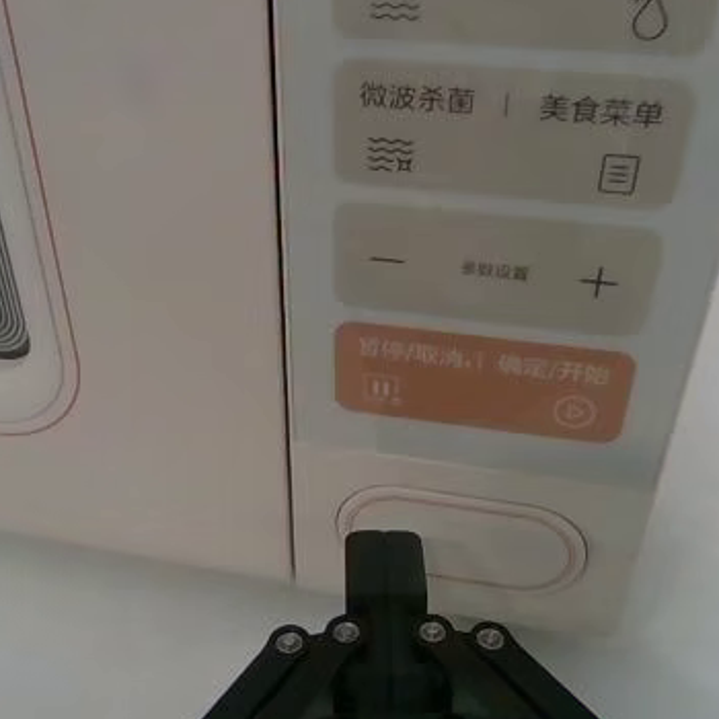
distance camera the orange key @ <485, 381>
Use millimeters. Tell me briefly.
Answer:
The distance between the lens and the orange key @ <485, 381> is 163 mm.
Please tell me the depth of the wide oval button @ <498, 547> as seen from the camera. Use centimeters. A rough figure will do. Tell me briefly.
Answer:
Looking through the camera, the wide oval button @ <498, 547> is about 19 cm away.
